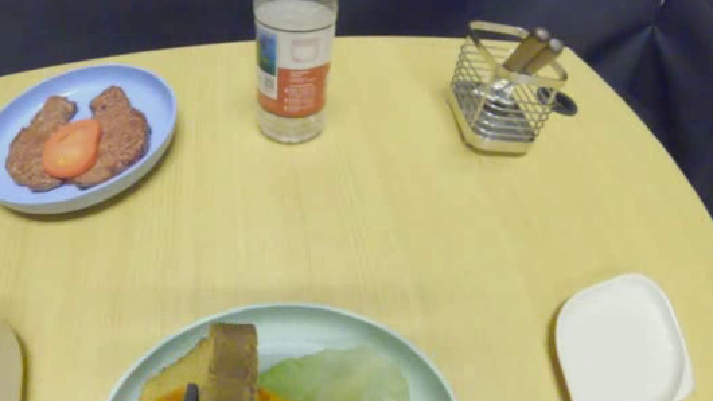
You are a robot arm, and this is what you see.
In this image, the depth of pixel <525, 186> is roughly 38.4 centimeters.
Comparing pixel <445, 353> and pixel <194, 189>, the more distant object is pixel <194, 189>.
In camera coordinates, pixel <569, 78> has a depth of 54.7 centimeters.
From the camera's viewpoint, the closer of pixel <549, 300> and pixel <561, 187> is pixel <549, 300>.
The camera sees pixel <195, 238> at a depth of 29.6 centimeters.
